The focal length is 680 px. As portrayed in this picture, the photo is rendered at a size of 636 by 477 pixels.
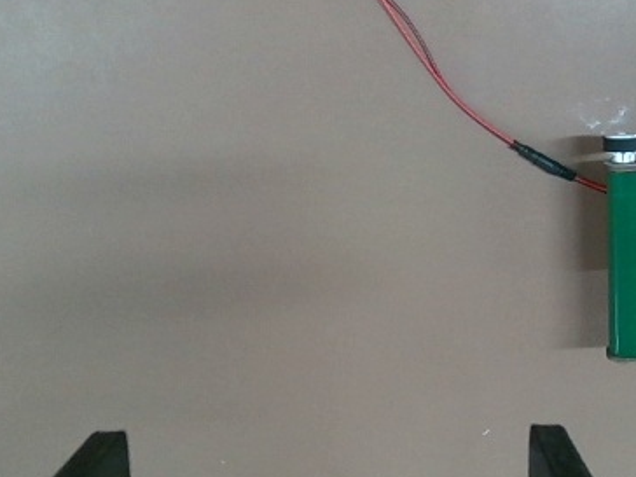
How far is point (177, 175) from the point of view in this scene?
595 mm

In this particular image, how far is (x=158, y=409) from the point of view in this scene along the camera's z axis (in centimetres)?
66.0

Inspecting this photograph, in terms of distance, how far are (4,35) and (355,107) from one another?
0.303 meters

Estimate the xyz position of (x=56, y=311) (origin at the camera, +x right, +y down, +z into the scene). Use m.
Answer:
(-0.237, 0.066, 0.646)

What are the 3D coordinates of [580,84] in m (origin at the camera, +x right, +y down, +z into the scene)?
(0.215, -0.126, 0.530)

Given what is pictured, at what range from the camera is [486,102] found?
21.40 inches

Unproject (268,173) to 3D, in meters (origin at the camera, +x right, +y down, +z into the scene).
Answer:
(-0.042, -0.056, 0.584)

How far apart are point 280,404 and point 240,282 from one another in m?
0.123

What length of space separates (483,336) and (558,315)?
2.69 inches

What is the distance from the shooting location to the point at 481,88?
0.541 metres

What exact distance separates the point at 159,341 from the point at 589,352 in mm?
388

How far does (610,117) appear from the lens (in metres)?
0.534

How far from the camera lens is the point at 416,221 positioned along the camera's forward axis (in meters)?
0.579

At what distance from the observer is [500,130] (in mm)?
548

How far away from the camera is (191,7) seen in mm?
554

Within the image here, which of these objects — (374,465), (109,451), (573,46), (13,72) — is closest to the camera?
(109,451)

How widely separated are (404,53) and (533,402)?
0.333 meters

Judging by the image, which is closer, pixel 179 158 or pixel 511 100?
pixel 511 100

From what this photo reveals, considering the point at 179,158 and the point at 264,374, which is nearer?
the point at 179,158

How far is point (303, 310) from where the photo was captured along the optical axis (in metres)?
0.615

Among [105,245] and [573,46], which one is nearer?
[573,46]

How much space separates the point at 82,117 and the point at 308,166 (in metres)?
0.198

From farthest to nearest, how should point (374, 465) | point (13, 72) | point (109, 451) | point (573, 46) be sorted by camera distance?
point (374, 465), point (13, 72), point (573, 46), point (109, 451)
